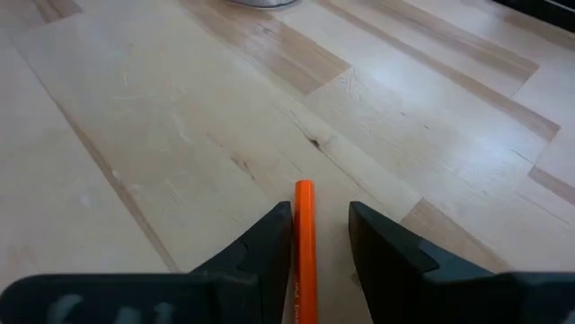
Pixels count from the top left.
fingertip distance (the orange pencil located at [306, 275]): 0.026 m.
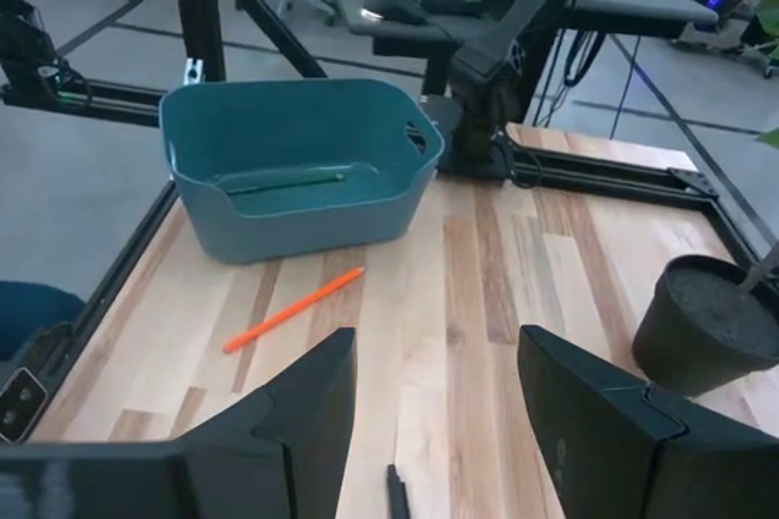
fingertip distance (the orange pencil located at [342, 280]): 0.393 m.
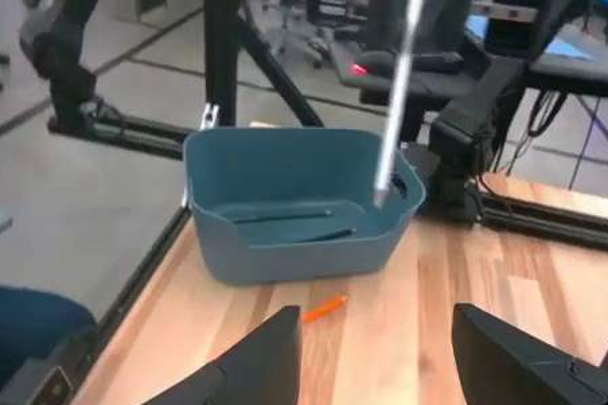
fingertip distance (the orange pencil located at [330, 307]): 0.416 m.
